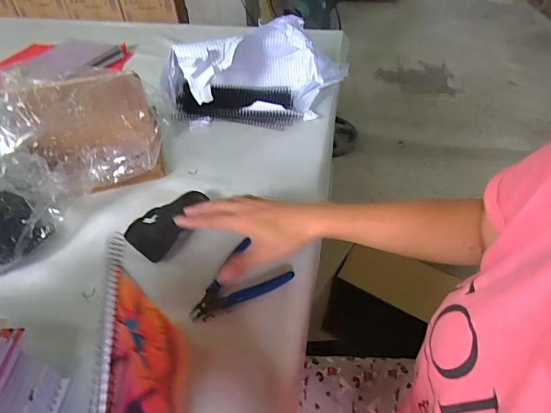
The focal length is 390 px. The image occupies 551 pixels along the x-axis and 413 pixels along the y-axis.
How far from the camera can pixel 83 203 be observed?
55.1 centimetres

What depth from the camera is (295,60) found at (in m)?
0.770

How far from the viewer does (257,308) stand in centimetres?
44.5

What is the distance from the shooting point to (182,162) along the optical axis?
0.630 meters

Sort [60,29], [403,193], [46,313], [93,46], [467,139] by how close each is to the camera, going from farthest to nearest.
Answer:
[467,139] → [403,193] → [60,29] → [93,46] → [46,313]

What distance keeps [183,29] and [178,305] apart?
2.820 feet

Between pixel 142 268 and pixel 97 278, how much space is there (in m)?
0.055

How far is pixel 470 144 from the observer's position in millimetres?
2053

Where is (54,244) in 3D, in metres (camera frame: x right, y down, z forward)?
(-0.292, 0.050, 0.510)

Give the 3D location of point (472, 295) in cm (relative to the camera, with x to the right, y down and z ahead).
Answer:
(14.1, 6.4, 27.7)

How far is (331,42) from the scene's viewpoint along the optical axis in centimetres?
103.5

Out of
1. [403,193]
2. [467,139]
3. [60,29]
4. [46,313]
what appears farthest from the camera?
[467,139]

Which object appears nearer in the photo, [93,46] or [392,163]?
[93,46]

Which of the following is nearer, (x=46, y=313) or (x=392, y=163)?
(x=46, y=313)

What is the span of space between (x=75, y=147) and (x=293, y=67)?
1.459ft

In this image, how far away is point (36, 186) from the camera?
1.538 ft

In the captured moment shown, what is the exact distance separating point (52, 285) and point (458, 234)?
471 mm

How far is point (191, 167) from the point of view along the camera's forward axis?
2.031 feet

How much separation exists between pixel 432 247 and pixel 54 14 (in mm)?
1971

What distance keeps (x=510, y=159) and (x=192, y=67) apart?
5.555ft

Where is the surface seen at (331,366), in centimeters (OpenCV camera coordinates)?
(8.0, 23.0, 55.5)

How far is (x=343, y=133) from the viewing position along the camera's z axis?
197.3 cm

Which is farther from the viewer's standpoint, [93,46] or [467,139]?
[467,139]
